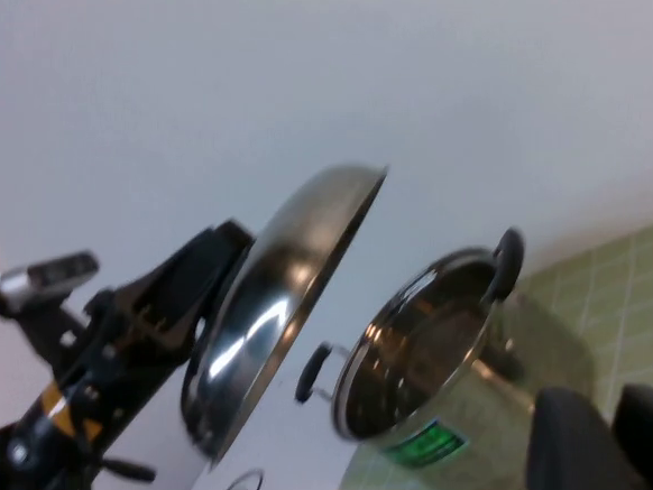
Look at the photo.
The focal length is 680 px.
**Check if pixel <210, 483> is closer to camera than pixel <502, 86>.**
Nope.

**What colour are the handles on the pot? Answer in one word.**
Black

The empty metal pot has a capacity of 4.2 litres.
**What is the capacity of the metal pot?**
The metal pot has a capacity of 4.2 litres.

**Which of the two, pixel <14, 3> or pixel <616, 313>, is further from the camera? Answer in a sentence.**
That's pixel <14, 3>.

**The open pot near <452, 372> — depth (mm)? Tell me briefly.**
Around 537 millimeters.

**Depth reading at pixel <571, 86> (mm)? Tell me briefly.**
Depth: 616 millimeters.

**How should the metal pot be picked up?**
By its side handles

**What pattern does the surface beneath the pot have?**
A grid of squares

